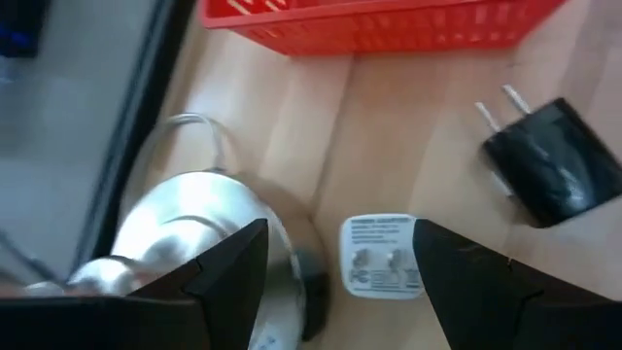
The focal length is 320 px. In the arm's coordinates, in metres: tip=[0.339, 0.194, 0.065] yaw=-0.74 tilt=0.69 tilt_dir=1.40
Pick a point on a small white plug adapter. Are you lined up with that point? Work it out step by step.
Small white plug adapter: pixel (381, 255)
Spot straight below the gripper: (360, 235)
Gap right in the image ≈ 0.008 m
Gap up in the image ≈ -0.007 m
Image right, in the arm's axes = (cos(yaw), sin(yaw)) = (cos(-0.74), sin(-0.74)) = (0.738, -0.674)
Image up, in the arm's axes = (-sin(yaw), cos(yaw)) = (0.674, 0.738)
Move = gap right × image right + gap up × image up = 0.008 × (0.738, -0.674) + (-0.007) × (0.674, 0.738) = (0.001, -0.011) m
Goal = tip + move = (0.339, 0.194) + (0.001, -0.011) = (0.340, 0.183) m
Length of the move = √(0.001² + (-0.011)²) = 0.011 m
Lined up (within 0.02 m)? 0.011 < 0.02, so yes
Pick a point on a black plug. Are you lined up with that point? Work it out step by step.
Black plug: pixel (544, 165)
Spot straight below the gripper: (360, 235)
Gap right in the image ≈ 0.068 m
Gap up in the image ≈ 0.024 m
Image right, in the arm's axes = (cos(yaw), sin(yaw)) = (cos(-0.74), sin(-0.74)) = (0.738, -0.674)
Image up, in the arm's axes = (-sin(yaw), cos(yaw)) = (0.674, 0.738)
Move = gap right × image right + gap up × image up = 0.068 × (0.738, -0.674) + 0.024 × (0.674, 0.738) = (0.066, -0.028) m
Goal = tip + move = (0.339, 0.194) + (0.066, -0.028) = (0.405, 0.166) m
Length of the move = √(0.066² + (-0.028)²) = 0.072 m
Lined up (within 0.02 m)? 0.072 ≥ 0.02, so no
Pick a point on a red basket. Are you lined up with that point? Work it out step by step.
Red basket: pixel (379, 24)
Spot straight below the gripper: (360, 235)
Gap right in the image ≈ 0.014 m
Gap up in the image ≈ 0.089 m
Image right, in the arm's axes = (cos(yaw), sin(yaw)) = (cos(-0.74), sin(-0.74)) = (0.738, -0.674)
Image up, in the arm's axes = (-sin(yaw), cos(yaw)) = (0.674, 0.738)
Move = gap right × image right + gap up × image up = 0.014 × (0.738, -0.674) + 0.089 × (0.674, 0.738) = (0.070, 0.056) m
Goal = tip + move = (0.339, 0.194) + (0.070, 0.056) = (0.409, 0.250) m
Length of the move = √(0.070² + 0.056²) = 0.090 m
Lined up (within 0.02 m)? 0.090 ≥ 0.02, so no
